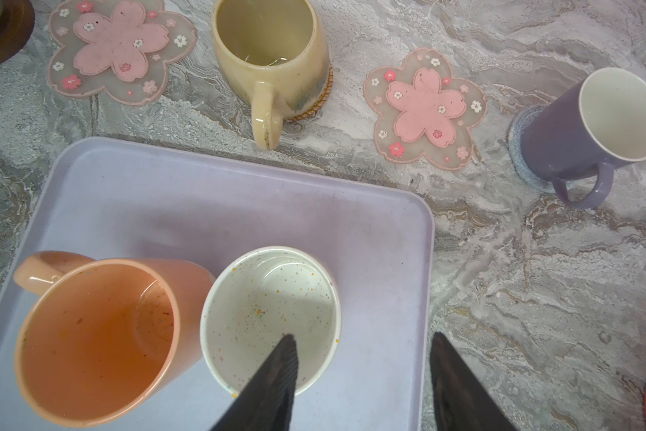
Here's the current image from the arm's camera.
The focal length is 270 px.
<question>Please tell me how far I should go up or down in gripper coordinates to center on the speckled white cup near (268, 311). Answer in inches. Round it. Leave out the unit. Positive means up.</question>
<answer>-4</answer>
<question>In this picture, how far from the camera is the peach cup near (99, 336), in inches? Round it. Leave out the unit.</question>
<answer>8</answer>
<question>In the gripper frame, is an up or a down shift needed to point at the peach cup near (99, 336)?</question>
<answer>down</answer>
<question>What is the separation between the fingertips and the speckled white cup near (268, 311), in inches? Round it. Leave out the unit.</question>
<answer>7</answer>
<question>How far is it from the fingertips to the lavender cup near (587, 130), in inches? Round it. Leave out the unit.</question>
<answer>10</answer>
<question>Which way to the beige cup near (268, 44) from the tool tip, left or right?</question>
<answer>left</answer>
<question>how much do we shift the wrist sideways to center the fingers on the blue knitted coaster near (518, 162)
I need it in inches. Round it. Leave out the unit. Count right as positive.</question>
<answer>7</answer>
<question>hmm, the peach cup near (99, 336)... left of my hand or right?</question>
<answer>left</answer>
